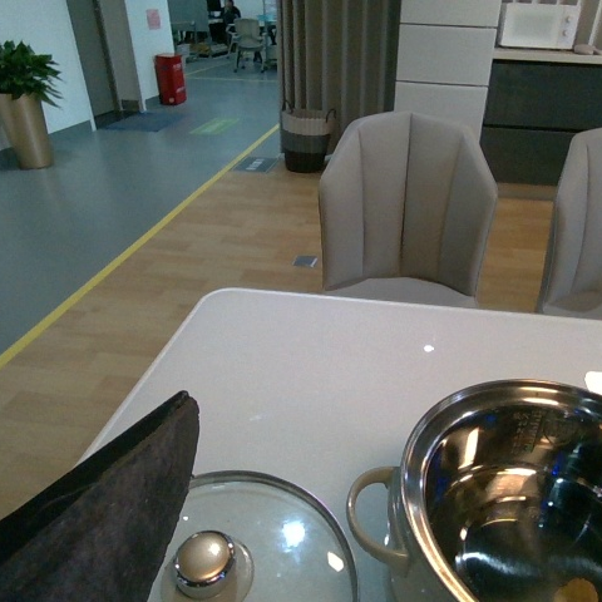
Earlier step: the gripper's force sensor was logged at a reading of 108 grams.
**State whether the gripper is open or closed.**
Can't tell; only one dark finger is visible.

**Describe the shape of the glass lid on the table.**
The glass lid is round.

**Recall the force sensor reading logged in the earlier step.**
The logged force sensor reading was 108 grams.

**What's the planar correction from the current tool axis to the lid located at (250,552), in m?**
0.102 m to the left, then 0.338 m down

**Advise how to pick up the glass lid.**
Grip it by its central knob.

